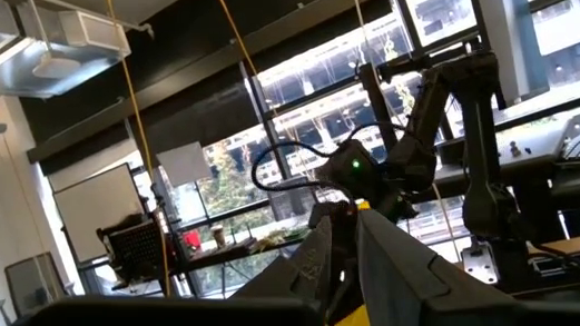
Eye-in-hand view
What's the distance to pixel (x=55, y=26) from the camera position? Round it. around 10 ft
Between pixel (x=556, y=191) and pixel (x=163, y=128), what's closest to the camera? pixel (x=556, y=191)
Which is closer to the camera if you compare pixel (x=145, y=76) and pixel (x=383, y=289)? pixel (x=383, y=289)
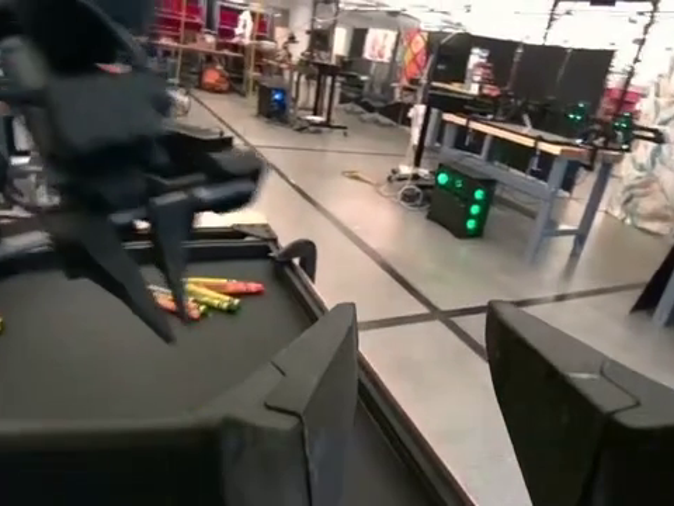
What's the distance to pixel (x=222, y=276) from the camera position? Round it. around 2 ft
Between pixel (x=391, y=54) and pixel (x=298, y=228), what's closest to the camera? pixel (x=298, y=228)
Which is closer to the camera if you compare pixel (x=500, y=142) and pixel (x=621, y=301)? pixel (x=621, y=301)
